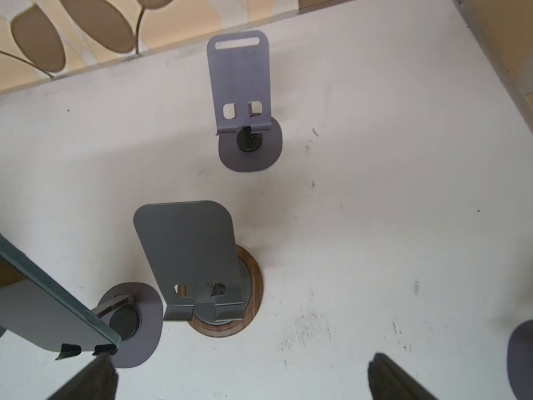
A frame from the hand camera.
(1) What is the current distance between the fingertips and the empty stand at (x=187, y=253)?
(1) 7 cm
(2) 10 cm
(3) 16 cm
Solution: (2)
